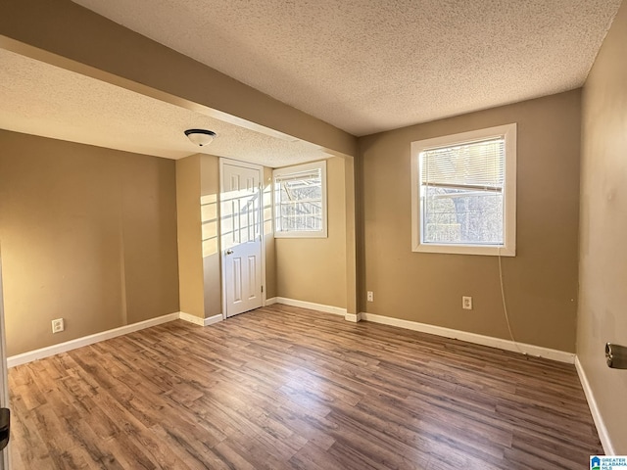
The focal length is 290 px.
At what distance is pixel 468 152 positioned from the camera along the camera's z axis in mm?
3000

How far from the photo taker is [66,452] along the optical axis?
1676 mm

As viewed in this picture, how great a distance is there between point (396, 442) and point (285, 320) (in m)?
2.38

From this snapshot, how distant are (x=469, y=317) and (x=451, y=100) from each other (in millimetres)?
2159

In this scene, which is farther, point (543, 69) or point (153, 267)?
point (153, 267)

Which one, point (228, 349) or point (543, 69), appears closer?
point (543, 69)

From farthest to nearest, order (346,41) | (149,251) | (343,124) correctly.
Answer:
(149,251) → (343,124) → (346,41)

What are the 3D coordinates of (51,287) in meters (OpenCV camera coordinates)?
(-2.77, 0.55, 3.06)

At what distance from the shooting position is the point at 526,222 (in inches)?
105

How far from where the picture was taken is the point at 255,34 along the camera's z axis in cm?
168

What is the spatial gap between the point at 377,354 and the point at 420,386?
578 mm

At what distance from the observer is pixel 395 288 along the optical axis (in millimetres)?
3512

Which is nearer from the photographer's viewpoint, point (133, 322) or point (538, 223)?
point (538, 223)

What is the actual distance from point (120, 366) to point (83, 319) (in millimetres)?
1004

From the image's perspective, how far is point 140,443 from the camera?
1733 mm

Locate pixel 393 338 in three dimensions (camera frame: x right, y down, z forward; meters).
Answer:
(0.88, 1.14, 3.19)

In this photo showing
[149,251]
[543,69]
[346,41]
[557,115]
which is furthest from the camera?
[149,251]

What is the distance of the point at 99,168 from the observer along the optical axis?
341cm

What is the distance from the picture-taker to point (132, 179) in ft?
12.1

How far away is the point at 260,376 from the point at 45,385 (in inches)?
69.7

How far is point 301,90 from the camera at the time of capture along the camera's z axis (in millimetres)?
2383

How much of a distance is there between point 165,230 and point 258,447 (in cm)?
318

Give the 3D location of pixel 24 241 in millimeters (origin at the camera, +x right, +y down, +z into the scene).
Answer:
(-2878, 63, 2877)
